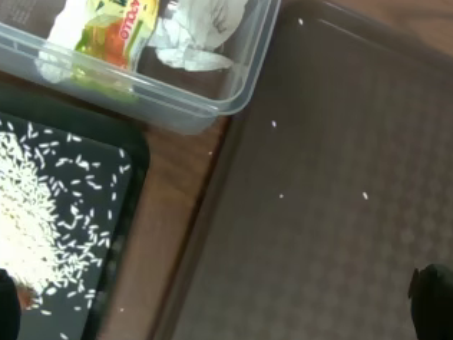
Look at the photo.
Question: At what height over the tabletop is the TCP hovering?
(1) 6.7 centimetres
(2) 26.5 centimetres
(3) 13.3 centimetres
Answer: 2

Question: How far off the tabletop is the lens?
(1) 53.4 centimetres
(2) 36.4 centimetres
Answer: 2

